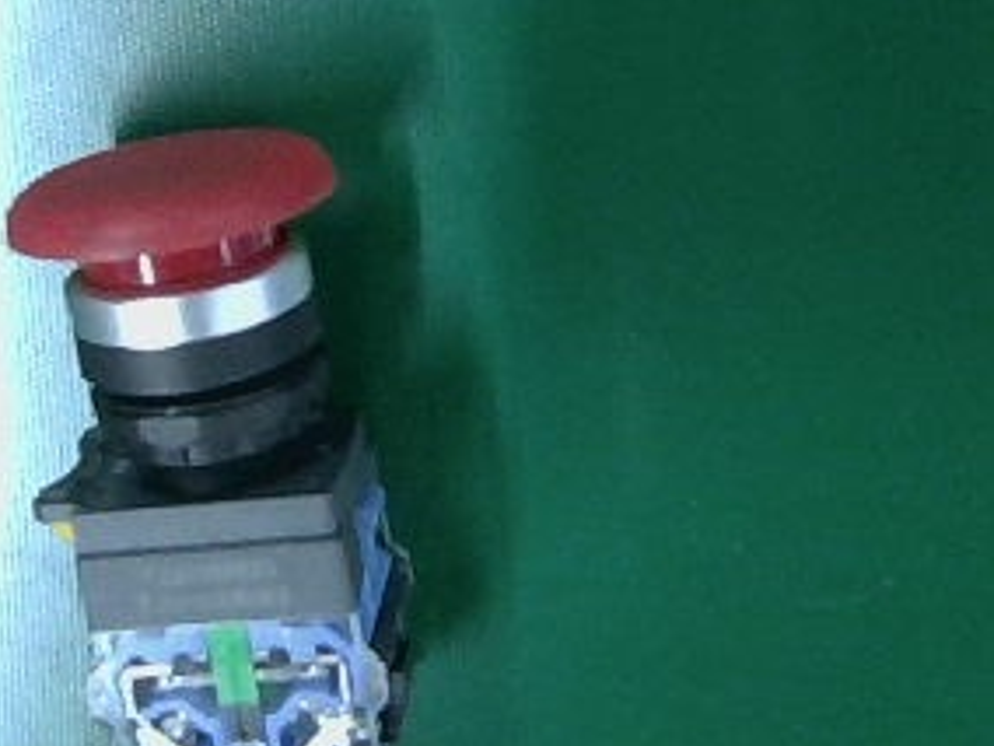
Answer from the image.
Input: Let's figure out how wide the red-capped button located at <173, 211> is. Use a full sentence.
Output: The red-capped button located at <173, 211> is roughly 1.8 cm across.
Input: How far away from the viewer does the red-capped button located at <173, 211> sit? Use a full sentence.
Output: The red-capped button located at <173, 211> lies at roughly 17.7 cm from the camera.
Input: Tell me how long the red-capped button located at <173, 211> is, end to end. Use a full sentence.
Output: From one end to the other, the red-capped button located at <173, 211> is roughly 3.7 cm.
